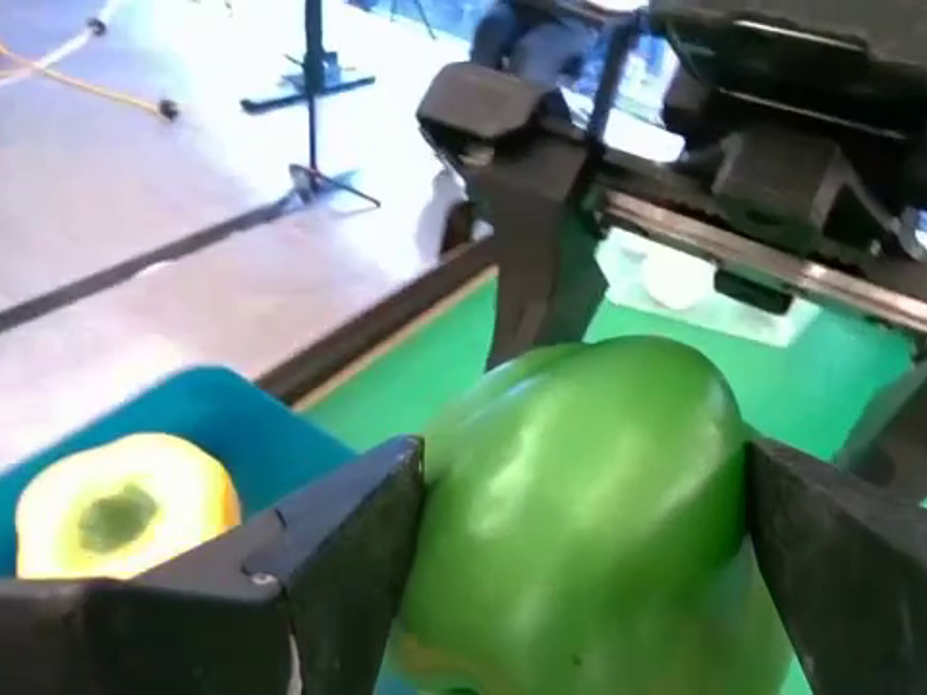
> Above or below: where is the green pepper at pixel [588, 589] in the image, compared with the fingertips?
below
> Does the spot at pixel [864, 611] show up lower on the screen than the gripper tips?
yes
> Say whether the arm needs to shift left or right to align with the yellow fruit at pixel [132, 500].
left
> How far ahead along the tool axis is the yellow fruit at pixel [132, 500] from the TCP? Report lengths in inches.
3.6 inches
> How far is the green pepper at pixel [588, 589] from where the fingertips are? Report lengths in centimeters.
2.7 centimeters
